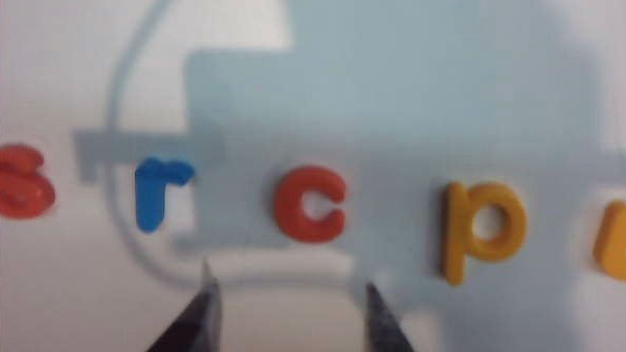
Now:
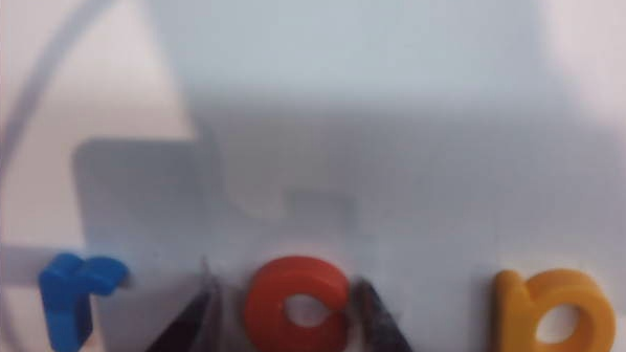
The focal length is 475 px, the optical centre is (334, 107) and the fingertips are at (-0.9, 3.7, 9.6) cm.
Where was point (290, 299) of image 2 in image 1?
[306, 194]
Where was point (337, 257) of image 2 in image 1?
[340, 168]
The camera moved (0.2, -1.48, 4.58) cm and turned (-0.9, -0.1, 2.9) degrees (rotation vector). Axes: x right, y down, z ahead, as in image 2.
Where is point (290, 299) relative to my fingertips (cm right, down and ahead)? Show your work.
In image 1: (306, 194)
Lens distortion: small
Corrected for the turn = (306, 194) rotated by (0.9, 0.1, -2.9) degrees = (311, 188)
Disparity in y = 188 - 299 = -111 px
Pixels from centre = 188 - 107 = 81 px
Depth = (focal length × move down - pixels from centre × move ahead) / disparity = (475 × (-1.48) - 81 × 4.58) / (-111) = (-703 - 370.98) / (-111) = -1073.98 / (-111) = 9.7 cm
Right of the camera = (x - centre x) × depth / focal length = (290 - 334) × 9.7 / 475 = -0.9 cm
Down from the camera = (y - centre y) × depth / focal length = (299 - 107) × 9.7 / 475 = 3.9 cm
Offset = (right, down, depth) - fingertips = (-0.9, 3.9, 9.7) - (-0.9, 3.7, 9.6) = (0.0, 0.2, 0.1) cm
If I closed now, would that point be between the fingertips? yes
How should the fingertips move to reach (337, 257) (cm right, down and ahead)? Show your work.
In image 1: (340, 168)
Lens distortion: small
Corrected for the turn = (340, 168) rotated by (0.9, 0.1, -2.9) degrees = (344, 160)
Disparity in y = 160 - 257 = -97 px
Pixels from centre = 160 - 107 = 53 px
Depth = (focal length × move down - pixels from centre × move ahead) / disparity = (475 × (-1.48) - 53 × 4.58) / (-97) = (-703 - 242.74) / (-97) = -945.74 / (-97) = 9.7 cm
Right of the camera = (x - centre x) × depth / focal length = (337 - 334) × 9.7 / 475 = 0.1 cm
Down from the camera = (y - centre y) × depth / focal length = (257 - 107) × 9.7 / 475 = 3.1 cm
Offset = (right, down, depth) - fingertips = (0.1, 3.1, 9.7) - (-0.9, 3.7, 9.6) = (1.0, -0.6, 0.1) cm
If I closed now, would that point be between the fingertips? maybe
